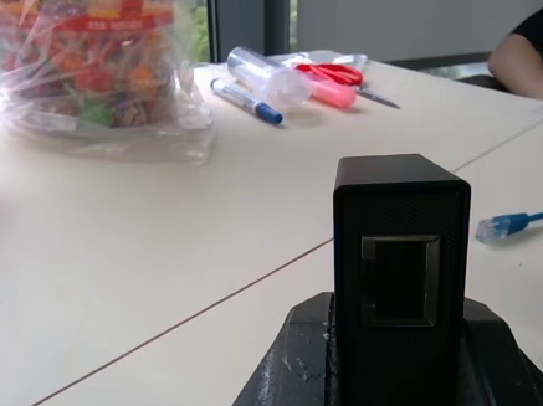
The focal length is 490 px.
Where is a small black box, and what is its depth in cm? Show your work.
Location: (401, 209)
Opposite edges: (336, 334), (460, 334)
Span in the image = 460 − 336 = 124 px
True span ≈ 1.9 cm
Distance = focal length × true span ÷ span in the image = 490 × 1.9 ÷ 124 = 7.5 cm
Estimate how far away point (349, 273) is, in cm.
7.5
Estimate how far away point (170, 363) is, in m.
0.208
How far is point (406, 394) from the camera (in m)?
0.078
